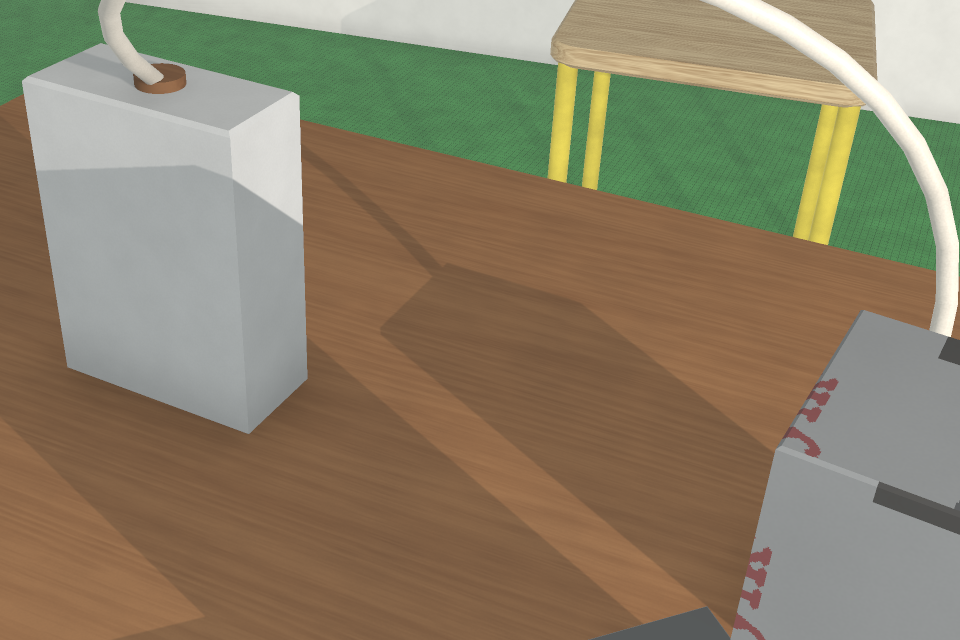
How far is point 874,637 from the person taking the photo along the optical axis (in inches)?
9.62

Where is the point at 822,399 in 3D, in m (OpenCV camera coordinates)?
(0.069, 0.016, 0.249)

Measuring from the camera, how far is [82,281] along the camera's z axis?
56.9 cm

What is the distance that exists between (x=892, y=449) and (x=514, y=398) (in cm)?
37.5

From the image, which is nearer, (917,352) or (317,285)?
(917,352)

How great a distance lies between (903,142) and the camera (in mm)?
402

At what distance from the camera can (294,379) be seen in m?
0.595

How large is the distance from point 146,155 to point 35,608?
0.186m

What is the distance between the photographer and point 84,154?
528 mm

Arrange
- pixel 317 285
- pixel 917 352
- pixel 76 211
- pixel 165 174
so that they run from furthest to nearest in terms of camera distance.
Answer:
pixel 317 285 → pixel 76 211 → pixel 165 174 → pixel 917 352

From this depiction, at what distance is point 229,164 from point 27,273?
0.785 ft

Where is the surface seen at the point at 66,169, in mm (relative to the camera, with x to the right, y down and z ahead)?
(-180, -66, 537)

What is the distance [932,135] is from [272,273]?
2359mm

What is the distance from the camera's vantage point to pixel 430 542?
0.519m

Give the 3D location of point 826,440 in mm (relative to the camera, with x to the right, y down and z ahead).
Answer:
(67, 23, 237)

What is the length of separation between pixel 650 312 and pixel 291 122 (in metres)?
0.245

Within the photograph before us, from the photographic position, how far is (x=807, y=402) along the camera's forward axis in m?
0.248

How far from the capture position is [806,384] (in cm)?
62.9

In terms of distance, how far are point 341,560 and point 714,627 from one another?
0.517 ft

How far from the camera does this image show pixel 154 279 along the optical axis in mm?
547

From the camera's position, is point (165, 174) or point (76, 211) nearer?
point (165, 174)

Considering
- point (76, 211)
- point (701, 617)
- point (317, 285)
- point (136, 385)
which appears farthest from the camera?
point (317, 285)
